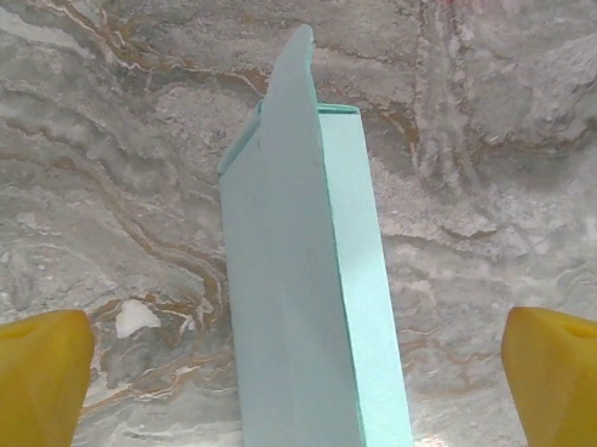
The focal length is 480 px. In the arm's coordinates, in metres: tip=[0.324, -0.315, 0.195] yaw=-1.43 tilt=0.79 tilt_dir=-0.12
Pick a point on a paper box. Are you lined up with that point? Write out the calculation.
Paper box: pixel (308, 279)
Spot straight below the gripper: (213, 321)
Error right in the image ≈ 0.016 m
Error up in the image ≈ 0.014 m
Image right, in the arm's axes = (cos(yaw), sin(yaw)) = (cos(-1.43), sin(-1.43)) = (0.140, -0.990)
Image up, in the arm's axes = (-sin(yaw), cos(yaw)) = (0.990, 0.140)
Move = error right × image right + error up × image up = 0.016 × (0.140, -0.990) + 0.014 × (0.990, 0.140) = (0.016, -0.014) m
Goal = tip + move = (0.324, -0.315) + (0.016, -0.014) = (0.340, -0.329) m
Length of the move = √(0.016² + (-0.014)²) = 0.021 m
Lined up (within 0.02 m)? 0.021 ≥ 0.02, so no
